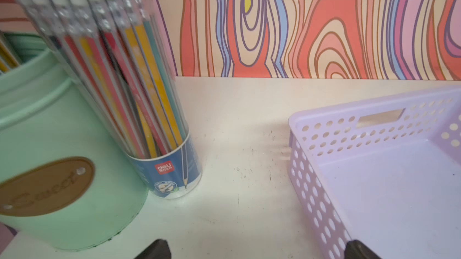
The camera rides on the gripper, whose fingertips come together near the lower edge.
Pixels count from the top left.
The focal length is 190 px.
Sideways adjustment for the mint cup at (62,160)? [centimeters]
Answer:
13.9 centimeters left.
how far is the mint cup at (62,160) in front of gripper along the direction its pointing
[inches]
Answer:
Approximately 2.0 inches.
